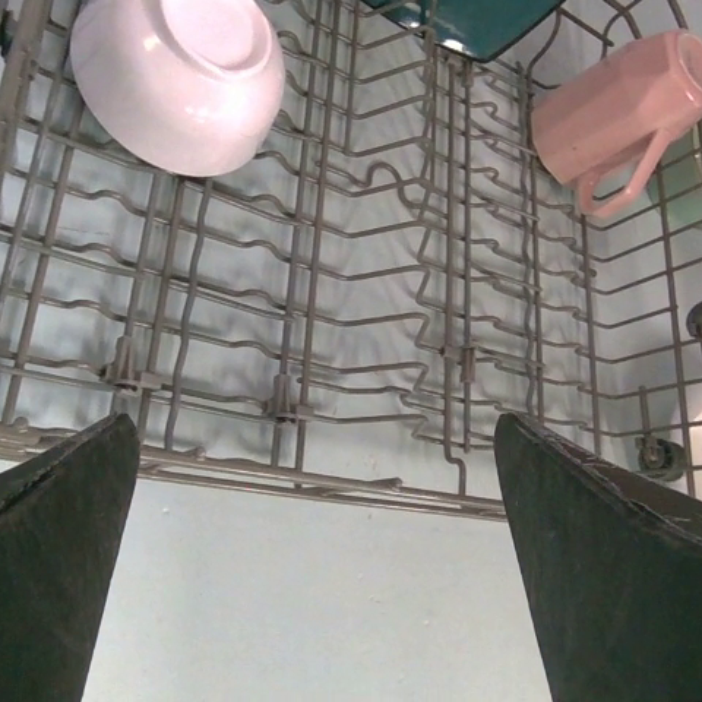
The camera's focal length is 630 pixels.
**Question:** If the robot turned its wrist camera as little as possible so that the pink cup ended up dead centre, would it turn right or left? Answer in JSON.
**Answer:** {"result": "right"}

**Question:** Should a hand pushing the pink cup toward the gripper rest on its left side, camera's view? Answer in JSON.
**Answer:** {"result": "no"}

